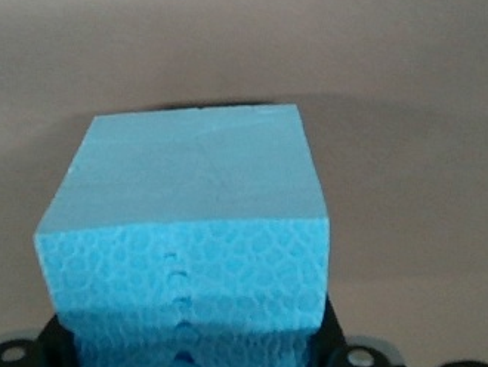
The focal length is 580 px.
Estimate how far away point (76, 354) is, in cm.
13.0
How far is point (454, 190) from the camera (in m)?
0.20
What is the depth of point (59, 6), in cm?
17.6
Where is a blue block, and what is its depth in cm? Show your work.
Position in the image: (182, 238)
Endpoints: (47, 280), (326, 267)
Apparent size = √((326 - 47)² + (280 - 267)²) = 279 px
True size ≈ 5.8 cm
Depth = focal length · true size / apparent size = 580 · 5.8 / 279 = 12.1 cm
